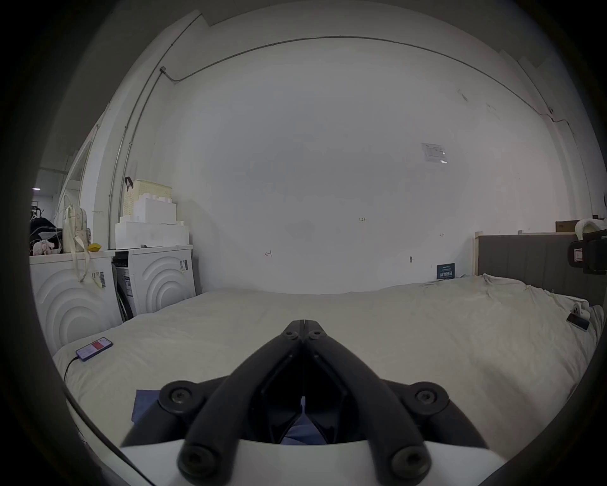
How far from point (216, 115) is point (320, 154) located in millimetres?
1108

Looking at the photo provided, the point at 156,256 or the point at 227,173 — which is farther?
the point at 227,173

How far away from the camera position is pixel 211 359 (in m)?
0.406

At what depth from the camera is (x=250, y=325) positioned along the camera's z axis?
2.132 ft

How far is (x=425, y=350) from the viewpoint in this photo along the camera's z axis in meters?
0.381

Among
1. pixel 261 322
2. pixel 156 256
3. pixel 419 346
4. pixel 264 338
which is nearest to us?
pixel 419 346

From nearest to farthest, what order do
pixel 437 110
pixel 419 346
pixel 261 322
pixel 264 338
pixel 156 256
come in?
1. pixel 419 346
2. pixel 264 338
3. pixel 261 322
4. pixel 156 256
5. pixel 437 110

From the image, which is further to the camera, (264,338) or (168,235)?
(168,235)

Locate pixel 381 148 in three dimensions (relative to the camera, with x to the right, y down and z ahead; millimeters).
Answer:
(558, -682, 1100)

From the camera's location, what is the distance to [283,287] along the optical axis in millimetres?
1213

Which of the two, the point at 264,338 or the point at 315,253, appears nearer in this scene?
the point at 264,338

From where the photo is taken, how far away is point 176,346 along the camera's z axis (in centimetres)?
42.9

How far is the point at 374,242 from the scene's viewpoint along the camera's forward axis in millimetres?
1125

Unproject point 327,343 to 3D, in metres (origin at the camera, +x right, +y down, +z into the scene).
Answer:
(0.012, 0.051, 0.082)

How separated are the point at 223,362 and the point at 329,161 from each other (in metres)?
1.243

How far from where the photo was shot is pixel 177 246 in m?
1.038

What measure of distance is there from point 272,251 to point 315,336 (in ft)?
3.799

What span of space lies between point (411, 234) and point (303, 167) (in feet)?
2.886

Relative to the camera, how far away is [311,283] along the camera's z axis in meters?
1.185

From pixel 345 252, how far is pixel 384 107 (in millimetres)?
1213

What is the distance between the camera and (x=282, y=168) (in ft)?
3.939

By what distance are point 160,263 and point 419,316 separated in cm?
138.8

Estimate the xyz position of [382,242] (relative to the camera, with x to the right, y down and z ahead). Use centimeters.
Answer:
(52.2, -0.5, 111.8)
